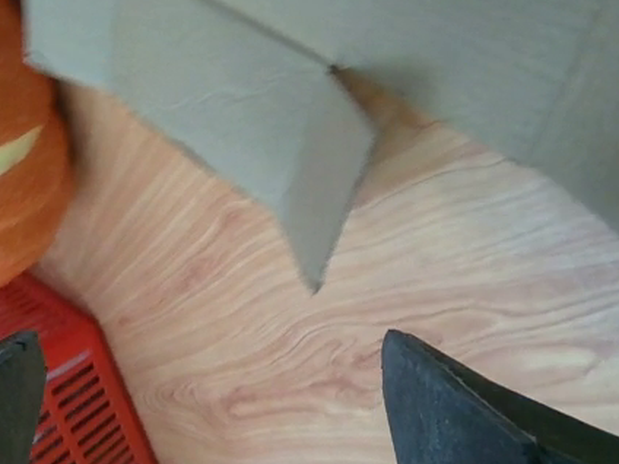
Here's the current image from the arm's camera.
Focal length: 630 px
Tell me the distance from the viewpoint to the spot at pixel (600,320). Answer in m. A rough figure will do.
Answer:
Roughly 0.17 metres
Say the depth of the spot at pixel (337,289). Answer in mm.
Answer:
Roughly 246 millimetres
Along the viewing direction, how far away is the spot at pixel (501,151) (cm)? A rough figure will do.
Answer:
Roughly 17 centimetres
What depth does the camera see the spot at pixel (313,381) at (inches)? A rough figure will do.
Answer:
Roughly 12 inches
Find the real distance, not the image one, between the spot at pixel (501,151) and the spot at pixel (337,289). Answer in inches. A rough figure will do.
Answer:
Roughly 4 inches
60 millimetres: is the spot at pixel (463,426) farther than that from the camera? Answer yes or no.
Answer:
Yes
